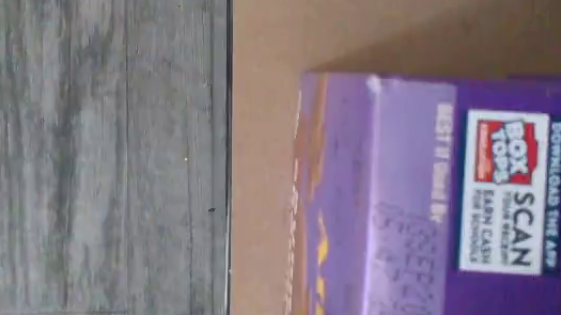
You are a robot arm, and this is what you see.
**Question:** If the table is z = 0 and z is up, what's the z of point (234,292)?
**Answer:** ~0 cm

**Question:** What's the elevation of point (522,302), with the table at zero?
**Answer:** ~20 cm

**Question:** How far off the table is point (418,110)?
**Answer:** ~20 cm

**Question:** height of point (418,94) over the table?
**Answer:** ~20 cm

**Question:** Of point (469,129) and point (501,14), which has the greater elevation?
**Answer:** Point (469,129)

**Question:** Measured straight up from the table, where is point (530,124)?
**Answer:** ~20 cm

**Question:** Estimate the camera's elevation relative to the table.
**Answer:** ~30 cm

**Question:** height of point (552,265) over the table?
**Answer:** ~20 cm

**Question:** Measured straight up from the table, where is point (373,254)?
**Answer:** ~20 cm

